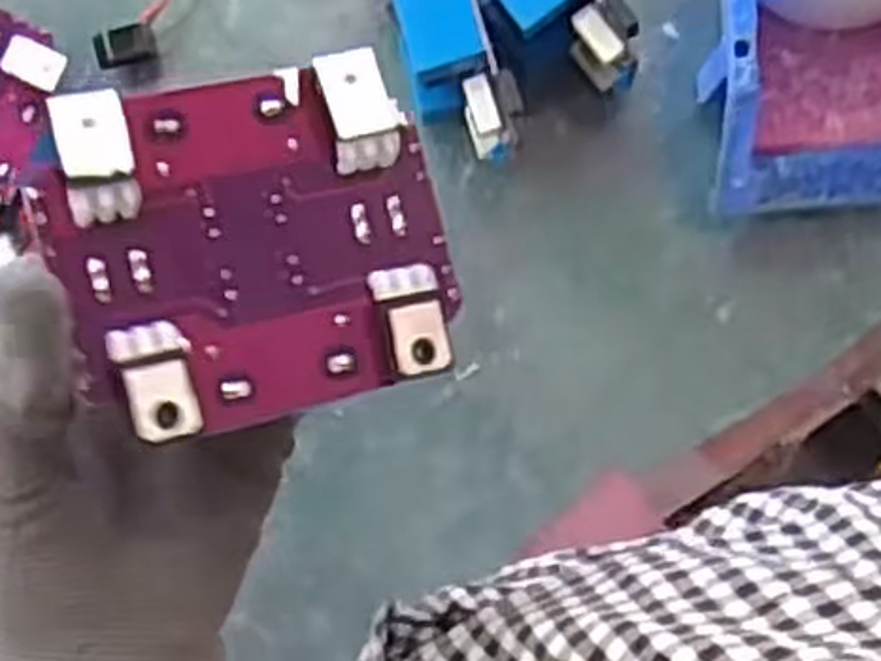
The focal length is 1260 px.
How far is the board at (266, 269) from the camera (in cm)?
30.2
